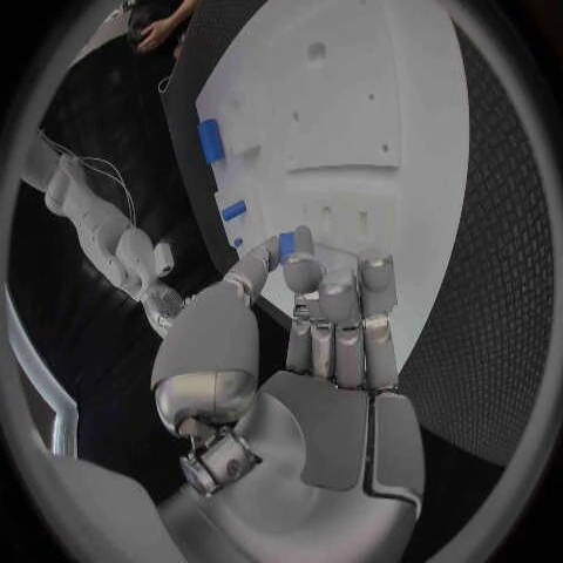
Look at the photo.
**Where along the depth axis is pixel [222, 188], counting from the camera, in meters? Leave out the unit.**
0.293

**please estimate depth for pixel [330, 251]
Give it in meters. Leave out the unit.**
0.174

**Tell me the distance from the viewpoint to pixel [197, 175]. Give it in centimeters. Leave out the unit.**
36.8

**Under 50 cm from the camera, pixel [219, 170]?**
Yes.

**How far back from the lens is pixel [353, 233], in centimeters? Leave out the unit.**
13.5

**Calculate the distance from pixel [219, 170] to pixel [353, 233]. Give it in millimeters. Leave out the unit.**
267

